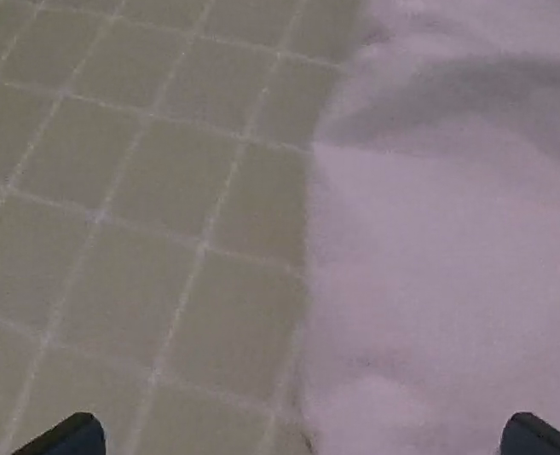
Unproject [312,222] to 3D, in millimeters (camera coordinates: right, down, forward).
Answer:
(11, -2, 210)

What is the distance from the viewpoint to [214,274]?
206mm

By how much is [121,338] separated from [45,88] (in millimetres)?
114

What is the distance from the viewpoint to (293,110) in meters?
0.240

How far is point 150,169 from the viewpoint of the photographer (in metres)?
0.225

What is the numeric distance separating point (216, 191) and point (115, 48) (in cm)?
8.5

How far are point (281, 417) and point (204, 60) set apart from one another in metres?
0.144

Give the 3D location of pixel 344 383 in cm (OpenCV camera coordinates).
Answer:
(1.9, 4.5, 18.1)

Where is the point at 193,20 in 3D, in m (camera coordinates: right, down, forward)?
(-0.038, -0.089, 0.262)

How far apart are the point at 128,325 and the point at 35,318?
1.27 inches

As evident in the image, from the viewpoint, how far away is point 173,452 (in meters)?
0.178

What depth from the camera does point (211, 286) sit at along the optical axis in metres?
0.204

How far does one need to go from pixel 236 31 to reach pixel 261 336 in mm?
134

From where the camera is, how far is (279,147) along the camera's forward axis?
231mm

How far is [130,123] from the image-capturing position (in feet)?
0.770

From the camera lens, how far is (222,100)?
0.241 metres

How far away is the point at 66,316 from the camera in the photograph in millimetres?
198

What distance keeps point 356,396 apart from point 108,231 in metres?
0.100
